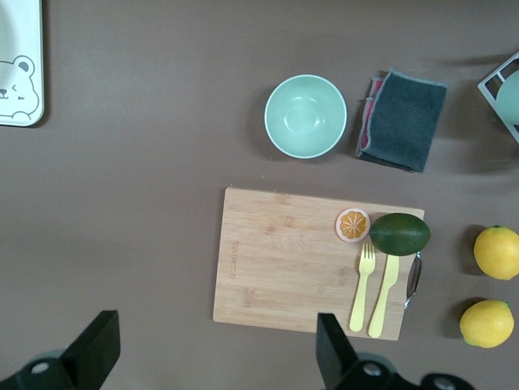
does the gripper need to shift left to line up with the cutting board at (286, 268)
True or false?
Answer: False.
Determine if the end effector, advanced 0.72m along its pointing direction, would still be short of the cutting board. True or false?
Answer: False.
